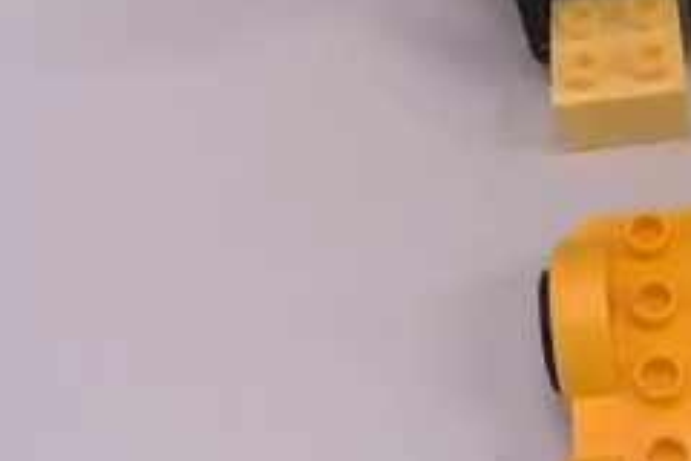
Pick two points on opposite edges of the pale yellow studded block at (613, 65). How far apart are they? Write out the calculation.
Real span ≈ 3.2 cm
Edges: (551, 73), (683, 58)
Apparent span = √((683 - 551)² + (73 - 58)²) = 133 px
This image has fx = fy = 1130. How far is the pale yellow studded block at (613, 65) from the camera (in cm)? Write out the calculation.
Depth = focal length · real span / apparent span = 1130 · 3.2 / 133 = 27.2 cm
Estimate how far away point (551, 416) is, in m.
0.237
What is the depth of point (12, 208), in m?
0.319
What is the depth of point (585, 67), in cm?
27.2
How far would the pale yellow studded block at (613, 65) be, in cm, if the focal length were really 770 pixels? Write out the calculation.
Depth = focal length · real span / apparent span = 770 · 3.2 / 133 = 18.5 cm
